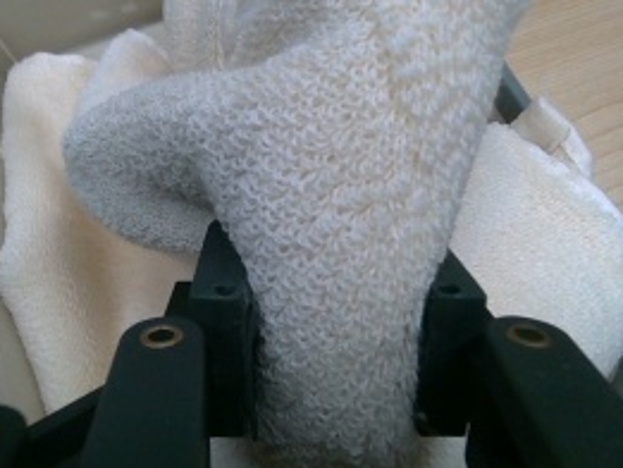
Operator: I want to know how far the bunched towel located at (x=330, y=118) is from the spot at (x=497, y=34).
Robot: about 3.4 centimeters
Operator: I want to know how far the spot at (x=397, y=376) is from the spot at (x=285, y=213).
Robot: about 3.1 centimeters
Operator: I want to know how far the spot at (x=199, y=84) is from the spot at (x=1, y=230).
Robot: about 13.8 centimeters
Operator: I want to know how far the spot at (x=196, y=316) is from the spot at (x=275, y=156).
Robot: about 2.7 centimeters
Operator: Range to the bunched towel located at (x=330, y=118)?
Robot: about 8.0 centimeters
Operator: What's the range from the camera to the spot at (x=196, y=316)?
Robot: about 7.6 centimeters
